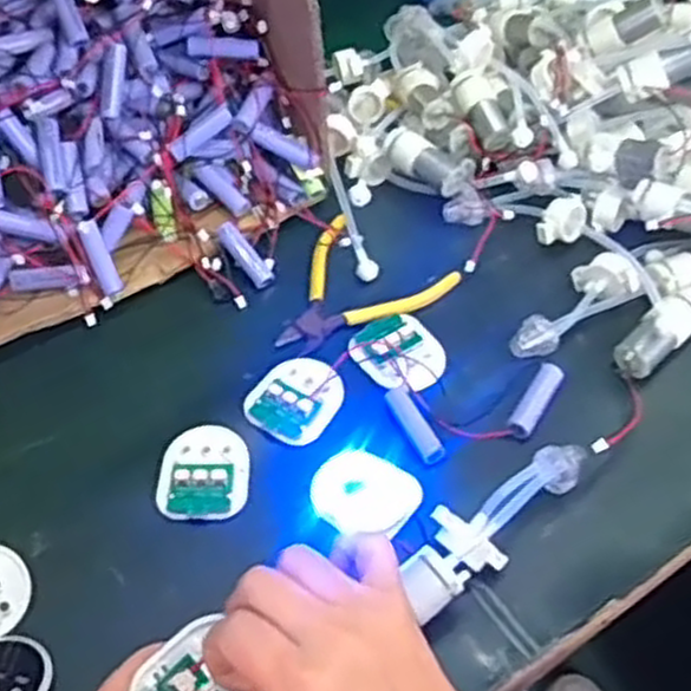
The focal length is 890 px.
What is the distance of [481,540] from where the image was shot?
45.6 cm

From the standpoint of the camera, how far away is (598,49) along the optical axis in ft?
2.096

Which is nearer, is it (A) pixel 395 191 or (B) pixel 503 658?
(B) pixel 503 658

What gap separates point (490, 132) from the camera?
0.644 meters

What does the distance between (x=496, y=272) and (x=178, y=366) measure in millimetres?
220

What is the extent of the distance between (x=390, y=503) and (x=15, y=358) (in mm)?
258

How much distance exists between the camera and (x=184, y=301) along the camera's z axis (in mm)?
596

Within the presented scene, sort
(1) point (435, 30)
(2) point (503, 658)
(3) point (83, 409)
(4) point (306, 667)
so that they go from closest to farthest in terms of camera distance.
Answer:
1. (4) point (306, 667)
2. (2) point (503, 658)
3. (3) point (83, 409)
4. (1) point (435, 30)

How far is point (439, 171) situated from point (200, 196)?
0.555 feet

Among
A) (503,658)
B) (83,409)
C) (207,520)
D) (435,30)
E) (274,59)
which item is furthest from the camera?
(435,30)

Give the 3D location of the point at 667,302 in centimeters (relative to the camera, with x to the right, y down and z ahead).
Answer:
(19.1, -2.5, 53.5)

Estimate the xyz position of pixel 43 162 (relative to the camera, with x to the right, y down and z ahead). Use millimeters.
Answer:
(-199, -120, 580)

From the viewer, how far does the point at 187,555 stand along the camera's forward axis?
0.480 meters

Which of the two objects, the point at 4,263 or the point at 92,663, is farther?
the point at 4,263

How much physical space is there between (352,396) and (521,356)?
10.7 centimetres

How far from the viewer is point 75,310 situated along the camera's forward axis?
57.5 centimetres

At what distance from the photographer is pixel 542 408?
520 mm

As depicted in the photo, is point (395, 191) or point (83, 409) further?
point (395, 191)

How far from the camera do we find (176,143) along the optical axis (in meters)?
0.609

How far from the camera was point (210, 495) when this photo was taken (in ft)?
1.624

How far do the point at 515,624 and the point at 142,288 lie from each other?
1.046 feet

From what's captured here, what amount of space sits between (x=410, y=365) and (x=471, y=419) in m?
0.048

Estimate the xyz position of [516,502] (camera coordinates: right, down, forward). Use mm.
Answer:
(89, 81, 471)
